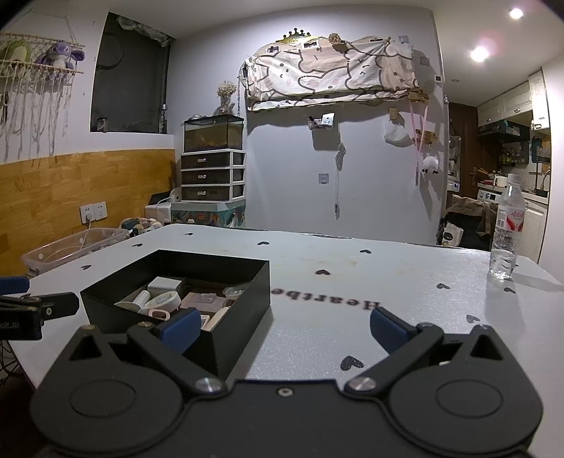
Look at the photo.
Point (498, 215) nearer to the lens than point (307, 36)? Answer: Yes
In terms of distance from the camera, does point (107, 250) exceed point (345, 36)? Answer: No
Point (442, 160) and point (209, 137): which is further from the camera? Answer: Point (209, 137)
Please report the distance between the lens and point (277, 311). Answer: Around 14.4 in
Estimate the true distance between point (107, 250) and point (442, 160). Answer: Around 58.2 in
